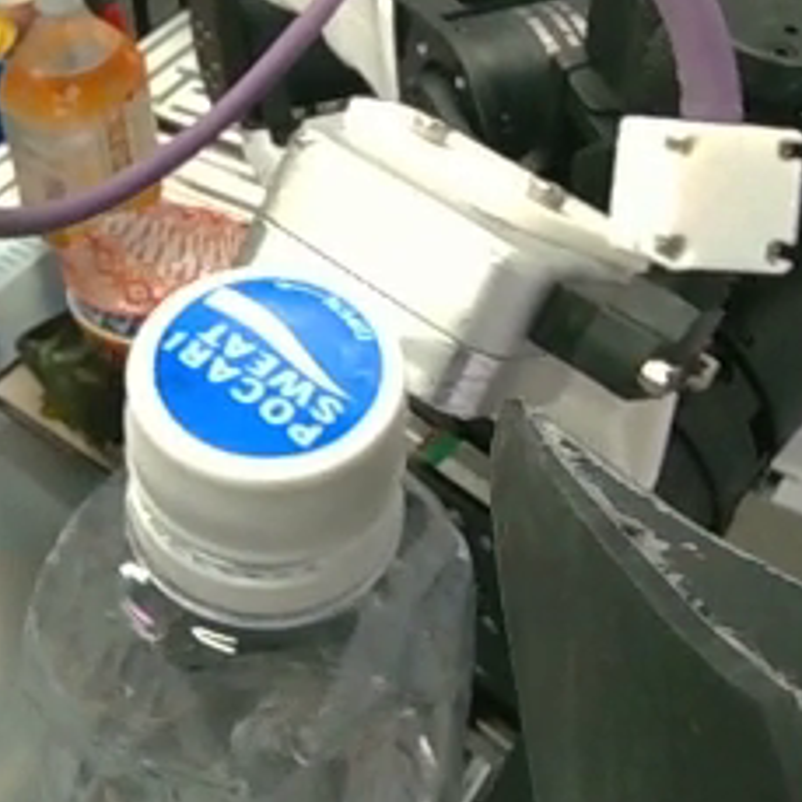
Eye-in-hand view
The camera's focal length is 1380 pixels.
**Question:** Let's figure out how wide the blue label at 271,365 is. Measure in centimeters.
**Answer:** 2.4

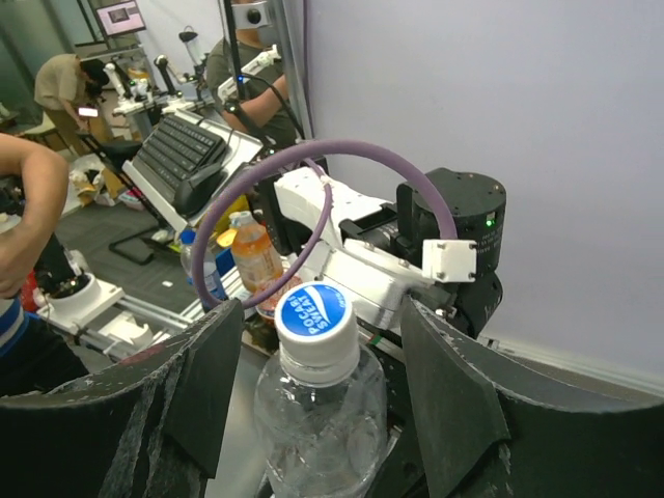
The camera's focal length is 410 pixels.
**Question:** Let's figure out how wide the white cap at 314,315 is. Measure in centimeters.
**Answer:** 2.8

